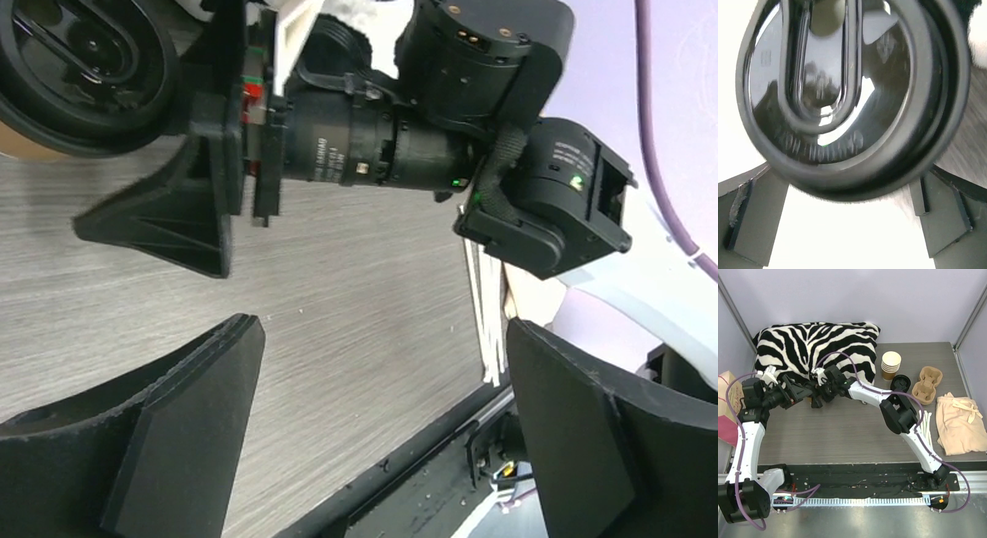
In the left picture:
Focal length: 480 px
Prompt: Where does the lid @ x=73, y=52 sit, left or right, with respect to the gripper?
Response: left

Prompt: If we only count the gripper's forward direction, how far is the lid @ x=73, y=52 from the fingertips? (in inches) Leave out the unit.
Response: 4.4

